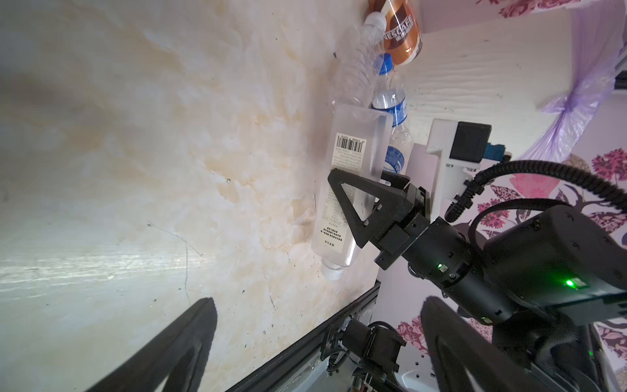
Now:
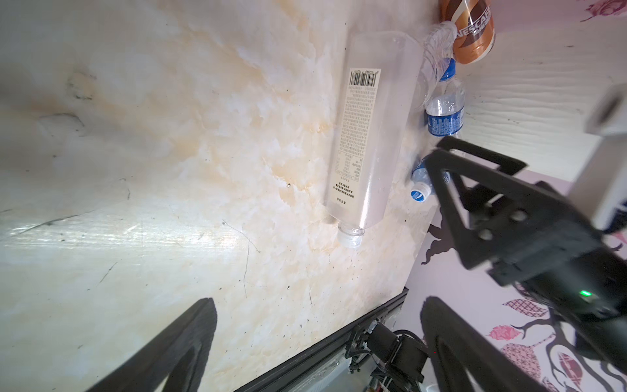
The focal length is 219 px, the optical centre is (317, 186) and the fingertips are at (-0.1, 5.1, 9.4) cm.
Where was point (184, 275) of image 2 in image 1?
[104, 289]
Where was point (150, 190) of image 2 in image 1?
[38, 190]
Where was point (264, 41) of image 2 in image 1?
[176, 26]
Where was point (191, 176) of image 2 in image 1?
[97, 172]
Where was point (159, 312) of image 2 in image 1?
[72, 335]
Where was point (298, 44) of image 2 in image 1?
[219, 31]
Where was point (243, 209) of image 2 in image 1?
[174, 209]
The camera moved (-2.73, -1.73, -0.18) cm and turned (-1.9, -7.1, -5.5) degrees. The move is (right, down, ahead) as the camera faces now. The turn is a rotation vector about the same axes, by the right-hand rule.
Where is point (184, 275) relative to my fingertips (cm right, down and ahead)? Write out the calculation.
Same point in image 1: (104, 289)
Lens distortion: small
With the camera's turn undone = (104, 289) rotated by (1.9, 7.1, 5.5) degrees = (146, 253)
Shift in x = 146 - 184 = -38 px
Pixels from centre = 146 - 317 = -171 px
Depth = (focal length × move right - pixels from centre × move ahead) / shift = (219 × (-2.73) - (-171) × (-0.18)) / (-38) = (-597.87 - 30.78) / (-38) = -628.65 / (-38) = 16.5 cm
Right of the camera ≈ -10.0 cm
Down from the camera ≈ 6.3 cm
Offset = (right, down, depth) - fingertips = (-10.0, 6.3, 16.5) - (-0.1, 5.1, 9.4) = (-9.9, 1.2, 7.1) cm
Would closing now pinch that exact spot? no
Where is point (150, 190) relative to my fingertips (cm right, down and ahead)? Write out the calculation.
Same point in image 1: (38, 190)
Lens distortion: small
With the camera's turn undone = (38, 190) rotated by (1.9, 7.1, 5.5) degrees = (100, 161)
Shift in x = 100 - 150 = -50 px
Pixels from centre = 100 - 317 = -217 px
Depth = (focal length × move right - pixels from centre × move ahead) / shift = (219 × (-2.73) - (-217) × (-0.18)) / (-50) = (-597.87 - 39.06) / (-50) = -636.93 / (-50) = 12.7 cm
Right of the camera = (x - centre x) × depth / focal length = (150 - 317) × 12.7 / 219 = -9.7 cm
Down from the camera = (y - centre y) × depth / focal length = (190 - 186) × 12.7 / 219 = 0.2 cm
Offset = (right, down, depth) - fingertips = (-9.7, 0.2, 12.7) - (-0.1, 5.1, 9.4) = (-9.6, -4.9, 3.3) cm
Would closing now pinch that exact spot? no
